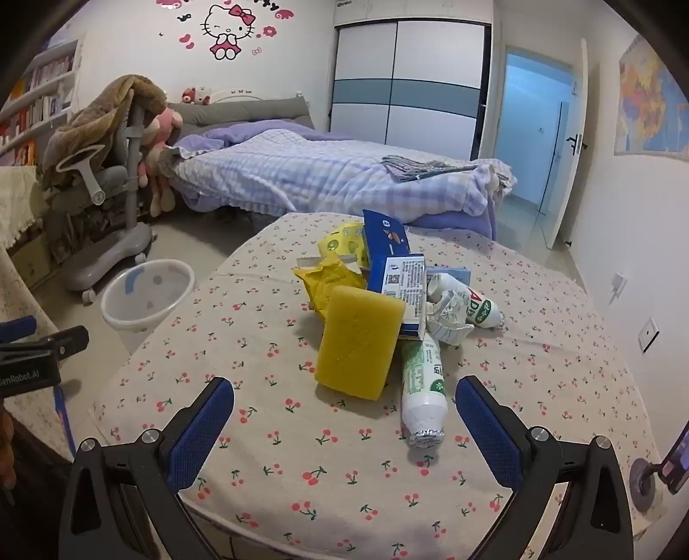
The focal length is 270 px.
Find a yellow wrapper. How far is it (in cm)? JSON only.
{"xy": [331, 273], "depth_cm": 28.5}
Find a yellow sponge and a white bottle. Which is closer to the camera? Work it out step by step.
Yellow sponge: pixel (362, 322), depth ≈ 21.1 cm
White bottle: pixel (424, 405), depth ≈ 18.7 cm
Compare the depths: 18.7 < 21.1
Answer: white bottle
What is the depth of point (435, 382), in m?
0.204
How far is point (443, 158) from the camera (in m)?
1.455
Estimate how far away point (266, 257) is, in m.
0.426
